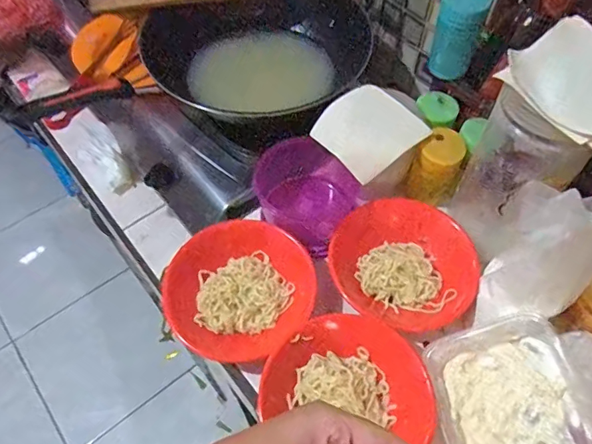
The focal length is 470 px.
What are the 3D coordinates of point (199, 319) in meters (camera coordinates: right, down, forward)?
(-0.096, 0.097, 0.468)

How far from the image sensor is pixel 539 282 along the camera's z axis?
41.3cm

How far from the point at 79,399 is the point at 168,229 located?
2.776 ft

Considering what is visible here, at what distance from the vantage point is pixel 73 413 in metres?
1.320

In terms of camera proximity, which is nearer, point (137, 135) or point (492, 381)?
point (492, 381)

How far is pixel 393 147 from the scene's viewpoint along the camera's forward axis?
1.589ft

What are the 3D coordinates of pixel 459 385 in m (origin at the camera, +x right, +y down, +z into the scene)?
(0.152, 0.152, 0.436)

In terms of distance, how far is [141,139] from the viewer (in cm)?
80.2

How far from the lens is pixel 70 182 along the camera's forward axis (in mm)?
1281

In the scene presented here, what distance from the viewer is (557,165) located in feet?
1.296

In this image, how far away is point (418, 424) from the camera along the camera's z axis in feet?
1.304

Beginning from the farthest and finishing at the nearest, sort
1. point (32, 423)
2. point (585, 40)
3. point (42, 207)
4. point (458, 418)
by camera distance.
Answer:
point (42, 207) > point (32, 423) > point (458, 418) > point (585, 40)

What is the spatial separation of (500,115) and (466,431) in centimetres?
27.9

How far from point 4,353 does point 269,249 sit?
50.12 inches

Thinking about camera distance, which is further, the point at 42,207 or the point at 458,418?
the point at 42,207

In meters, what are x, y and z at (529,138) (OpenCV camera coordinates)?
(0.190, -0.068, 0.383)

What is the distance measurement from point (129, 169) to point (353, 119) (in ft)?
1.535

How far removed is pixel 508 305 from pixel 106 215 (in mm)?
674

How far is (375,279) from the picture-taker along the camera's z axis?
488mm

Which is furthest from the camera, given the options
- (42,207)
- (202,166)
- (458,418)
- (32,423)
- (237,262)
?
(42,207)

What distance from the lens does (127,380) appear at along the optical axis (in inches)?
54.00

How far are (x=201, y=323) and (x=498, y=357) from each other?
28.4 centimetres

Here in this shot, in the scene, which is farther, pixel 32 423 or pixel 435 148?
pixel 32 423
